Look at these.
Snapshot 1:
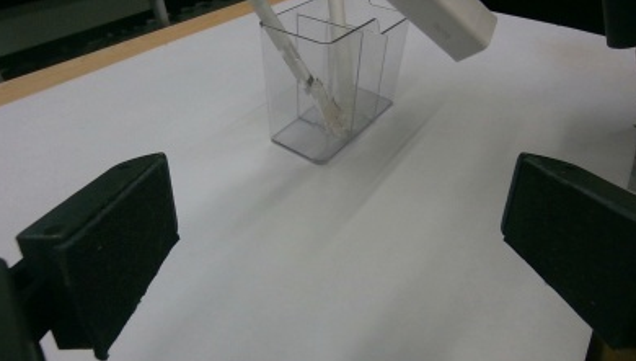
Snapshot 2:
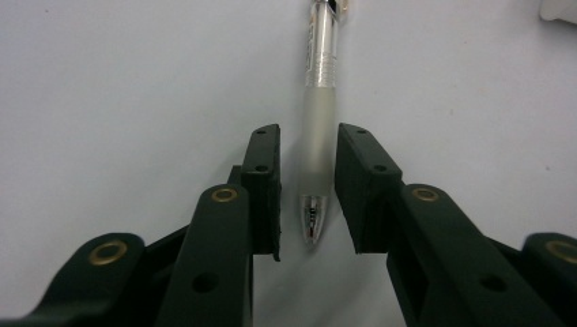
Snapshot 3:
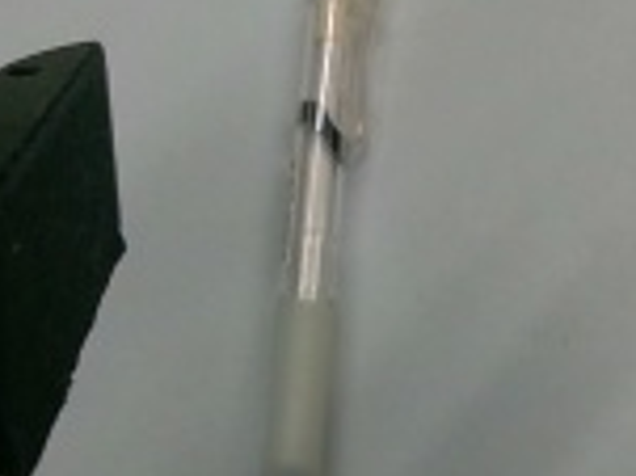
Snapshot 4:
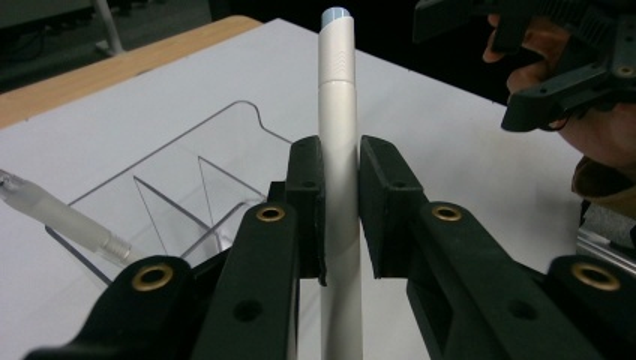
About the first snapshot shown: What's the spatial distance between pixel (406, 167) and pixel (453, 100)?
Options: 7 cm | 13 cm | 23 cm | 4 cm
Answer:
13 cm
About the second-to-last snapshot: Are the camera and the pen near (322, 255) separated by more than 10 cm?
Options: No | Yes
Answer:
Yes
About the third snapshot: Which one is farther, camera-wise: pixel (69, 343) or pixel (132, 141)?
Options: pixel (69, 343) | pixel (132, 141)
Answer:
pixel (132, 141)
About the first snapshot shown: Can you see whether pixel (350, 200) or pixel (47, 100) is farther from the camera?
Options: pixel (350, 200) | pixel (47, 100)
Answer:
pixel (47, 100)
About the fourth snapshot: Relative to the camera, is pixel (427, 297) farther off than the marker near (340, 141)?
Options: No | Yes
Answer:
No
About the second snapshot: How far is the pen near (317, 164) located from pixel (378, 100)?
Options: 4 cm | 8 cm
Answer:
4 cm
